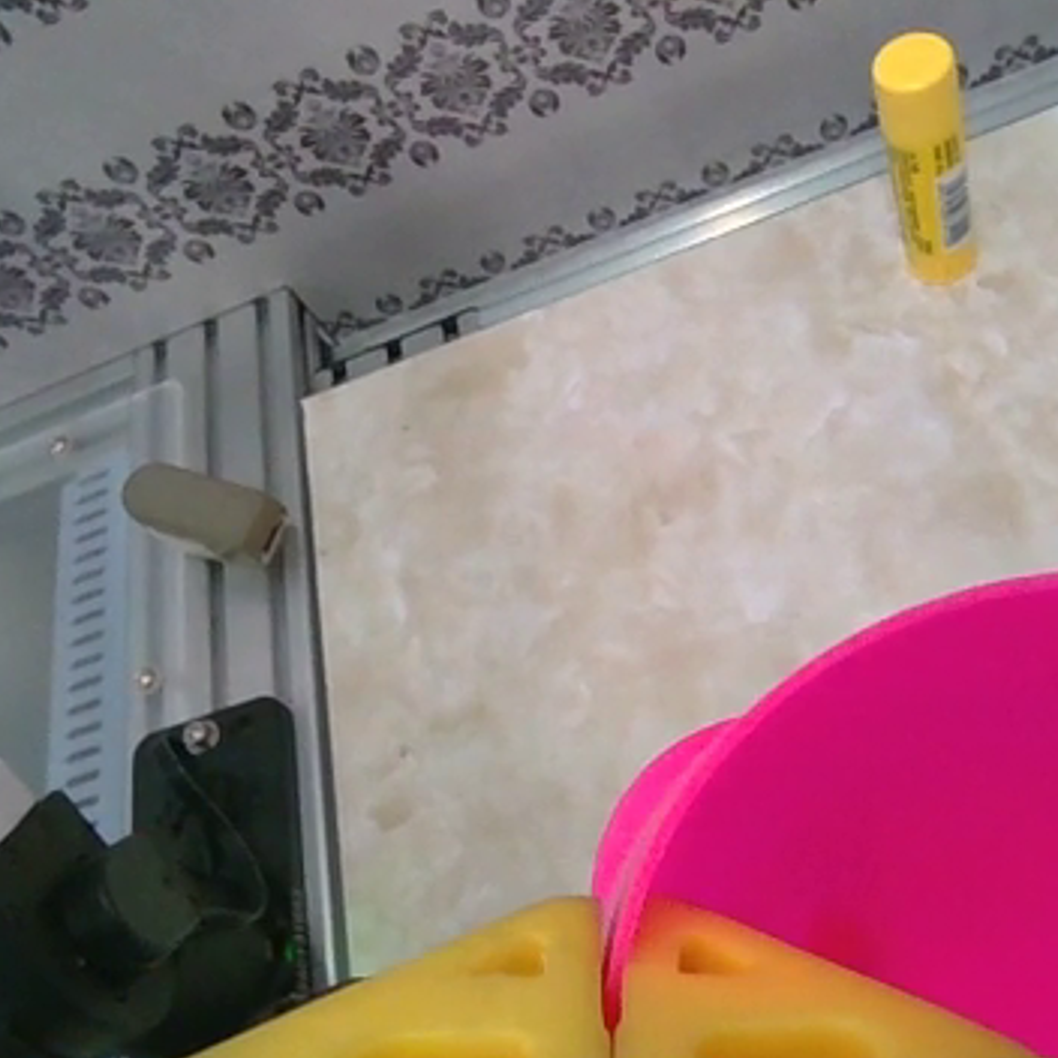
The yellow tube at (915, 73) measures 2.4 cm across.
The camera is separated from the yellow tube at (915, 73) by 38.0 cm.
